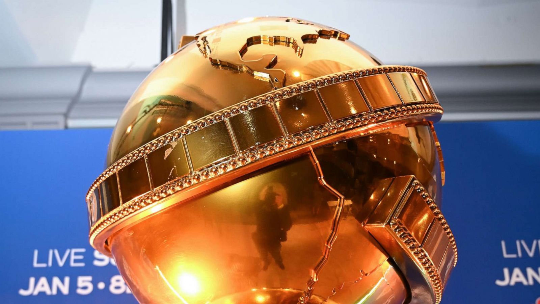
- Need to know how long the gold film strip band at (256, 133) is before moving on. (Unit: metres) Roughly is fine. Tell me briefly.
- End to end, the gold film strip band at (256, 133) spans about 0.9 m.
